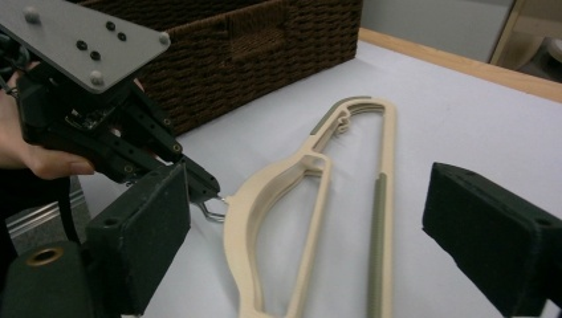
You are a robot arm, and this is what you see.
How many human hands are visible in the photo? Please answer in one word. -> One
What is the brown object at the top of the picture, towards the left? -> It is a brown woven basket.
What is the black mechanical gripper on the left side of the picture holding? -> It is holding the metal hook of a beige hanger.
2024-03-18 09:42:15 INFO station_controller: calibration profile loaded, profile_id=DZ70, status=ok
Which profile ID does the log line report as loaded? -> The profile ID is DZ70.
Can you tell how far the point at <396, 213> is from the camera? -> 25.3 centimetres.
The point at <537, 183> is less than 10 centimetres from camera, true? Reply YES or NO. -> NO.
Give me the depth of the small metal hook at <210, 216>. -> 27.0 centimetres.
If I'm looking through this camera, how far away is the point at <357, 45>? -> 46.8 centimetres.
